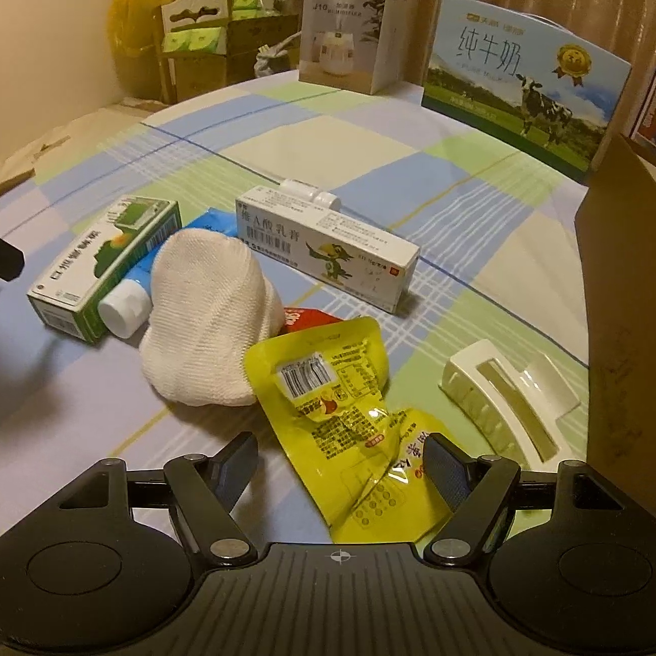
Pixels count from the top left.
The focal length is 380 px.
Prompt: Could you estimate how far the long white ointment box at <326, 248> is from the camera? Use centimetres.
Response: Roughly 22.1 centimetres from the viewpoint.

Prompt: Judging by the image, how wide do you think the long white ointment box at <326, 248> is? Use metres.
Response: Around 0.044 metres across.

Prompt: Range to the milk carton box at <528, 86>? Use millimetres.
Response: Roughly 360 millimetres from the viewpoint.

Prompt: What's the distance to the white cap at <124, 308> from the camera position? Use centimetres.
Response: 18.2 centimetres.

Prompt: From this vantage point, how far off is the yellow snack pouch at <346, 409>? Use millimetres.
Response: Somewhere near 158 millimetres.

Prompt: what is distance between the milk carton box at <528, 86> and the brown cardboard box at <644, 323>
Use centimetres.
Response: My estimate is 39.2 centimetres.

